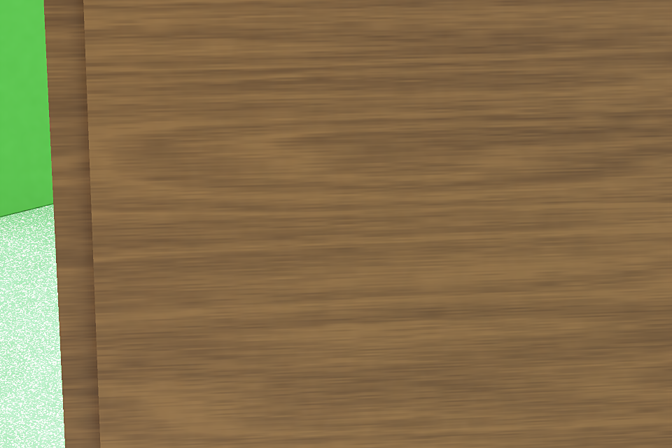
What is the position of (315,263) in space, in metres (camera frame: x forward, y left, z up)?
(0.367, 0.004, -0.008)

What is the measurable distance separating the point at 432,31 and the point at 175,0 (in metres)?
0.051

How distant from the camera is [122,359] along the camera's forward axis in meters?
0.370

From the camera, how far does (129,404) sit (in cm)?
37.5

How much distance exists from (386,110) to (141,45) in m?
0.051

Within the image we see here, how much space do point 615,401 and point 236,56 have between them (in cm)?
11.7

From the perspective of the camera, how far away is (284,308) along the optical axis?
37.0 centimetres

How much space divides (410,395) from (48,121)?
2573 mm

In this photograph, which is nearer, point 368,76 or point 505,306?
point 368,76

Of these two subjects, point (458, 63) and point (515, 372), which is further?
point (515, 372)

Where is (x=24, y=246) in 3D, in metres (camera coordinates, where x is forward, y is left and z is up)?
(2.815, 0.498, -0.035)

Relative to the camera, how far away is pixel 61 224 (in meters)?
0.360

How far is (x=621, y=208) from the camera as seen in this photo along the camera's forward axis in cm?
37.0

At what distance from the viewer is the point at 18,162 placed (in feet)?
9.492

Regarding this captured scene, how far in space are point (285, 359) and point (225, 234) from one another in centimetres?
3.2

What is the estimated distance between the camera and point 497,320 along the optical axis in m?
0.378

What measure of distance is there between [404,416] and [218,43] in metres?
0.095

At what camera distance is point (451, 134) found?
1.175 ft

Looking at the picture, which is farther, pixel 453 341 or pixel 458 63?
pixel 453 341

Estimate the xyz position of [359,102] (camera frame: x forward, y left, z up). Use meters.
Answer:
(0.353, -0.005, 0.024)

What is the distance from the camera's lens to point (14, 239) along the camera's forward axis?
2.838 metres
